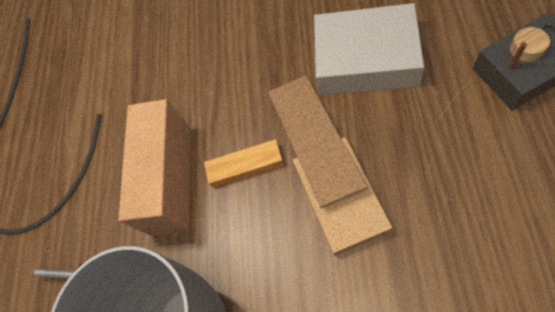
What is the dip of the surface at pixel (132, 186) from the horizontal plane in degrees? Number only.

0

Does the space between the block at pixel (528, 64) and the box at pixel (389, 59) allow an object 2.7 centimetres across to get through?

yes

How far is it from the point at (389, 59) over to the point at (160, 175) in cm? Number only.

22.3

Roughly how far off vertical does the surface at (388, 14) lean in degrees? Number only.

90

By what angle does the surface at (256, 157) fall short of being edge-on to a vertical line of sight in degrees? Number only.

90

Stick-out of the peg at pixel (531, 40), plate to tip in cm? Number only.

1.1

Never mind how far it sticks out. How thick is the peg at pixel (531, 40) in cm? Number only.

2.7

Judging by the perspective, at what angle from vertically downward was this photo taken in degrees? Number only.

25

